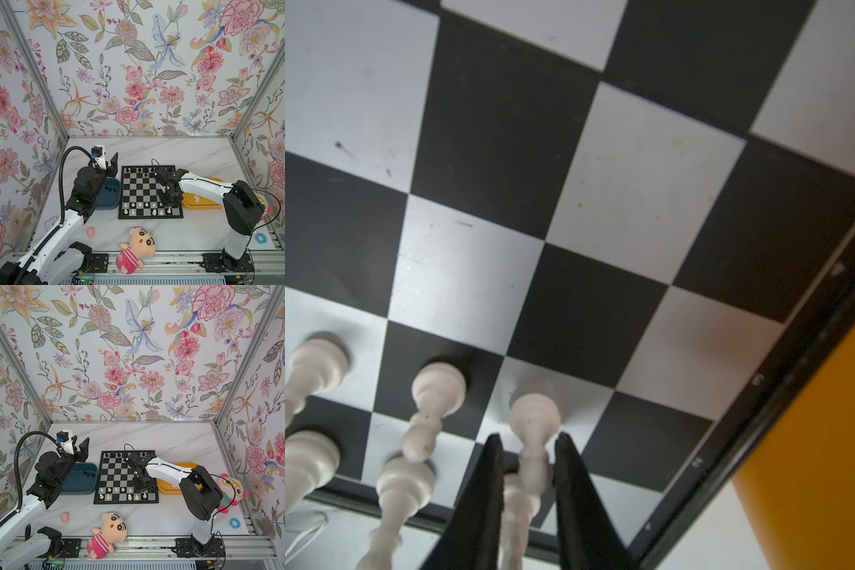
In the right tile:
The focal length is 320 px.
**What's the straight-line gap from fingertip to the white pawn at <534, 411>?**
12 mm.

